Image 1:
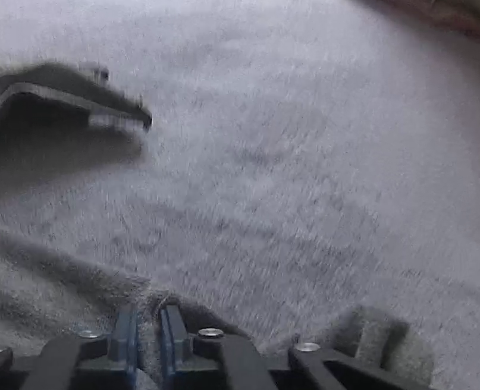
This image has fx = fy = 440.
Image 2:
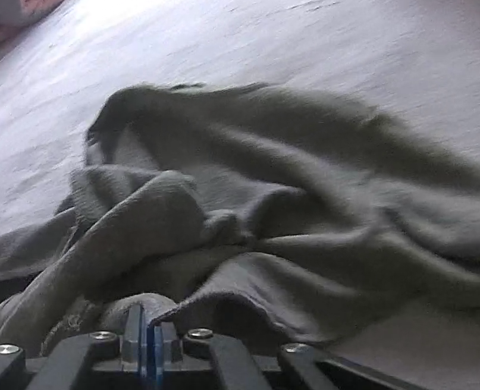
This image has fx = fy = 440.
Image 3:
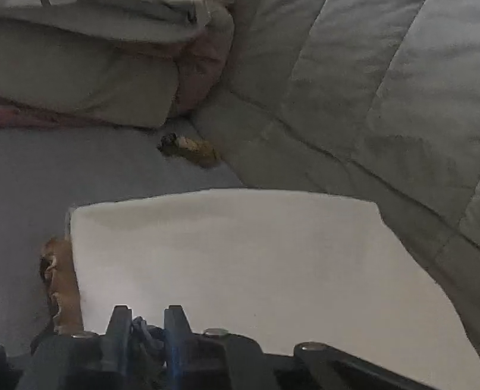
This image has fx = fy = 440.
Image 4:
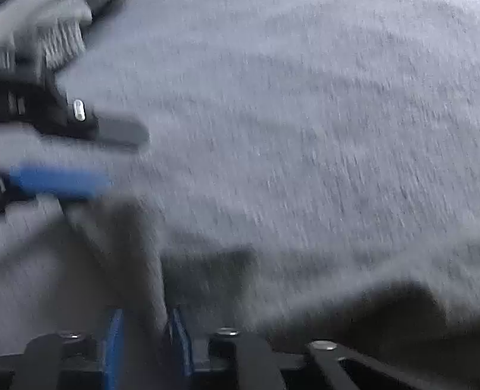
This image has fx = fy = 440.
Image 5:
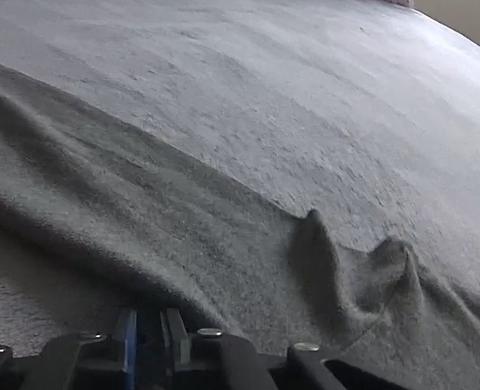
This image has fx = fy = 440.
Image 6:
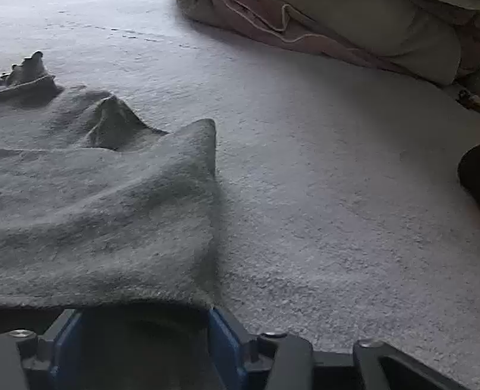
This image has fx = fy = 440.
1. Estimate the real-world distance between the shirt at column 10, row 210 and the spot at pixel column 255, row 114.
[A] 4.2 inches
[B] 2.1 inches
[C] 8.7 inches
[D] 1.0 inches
C
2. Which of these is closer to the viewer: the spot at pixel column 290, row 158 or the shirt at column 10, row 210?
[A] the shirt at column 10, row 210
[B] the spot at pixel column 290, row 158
A
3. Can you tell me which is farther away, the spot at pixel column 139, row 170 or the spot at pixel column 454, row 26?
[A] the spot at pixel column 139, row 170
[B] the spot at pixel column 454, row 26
B
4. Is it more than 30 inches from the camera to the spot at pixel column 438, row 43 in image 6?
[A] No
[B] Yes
A
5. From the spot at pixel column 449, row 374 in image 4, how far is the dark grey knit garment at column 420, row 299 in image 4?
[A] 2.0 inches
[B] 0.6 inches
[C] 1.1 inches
C
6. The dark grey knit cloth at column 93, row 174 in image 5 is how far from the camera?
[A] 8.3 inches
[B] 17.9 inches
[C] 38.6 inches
A
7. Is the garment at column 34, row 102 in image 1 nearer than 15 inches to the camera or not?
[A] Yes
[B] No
A
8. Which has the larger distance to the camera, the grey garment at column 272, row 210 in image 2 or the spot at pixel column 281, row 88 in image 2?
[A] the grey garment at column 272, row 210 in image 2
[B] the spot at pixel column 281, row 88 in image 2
B
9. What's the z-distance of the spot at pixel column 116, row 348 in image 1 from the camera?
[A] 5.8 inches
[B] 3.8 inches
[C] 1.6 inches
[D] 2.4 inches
B
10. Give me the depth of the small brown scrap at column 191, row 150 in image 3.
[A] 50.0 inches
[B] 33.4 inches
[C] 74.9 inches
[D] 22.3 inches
D
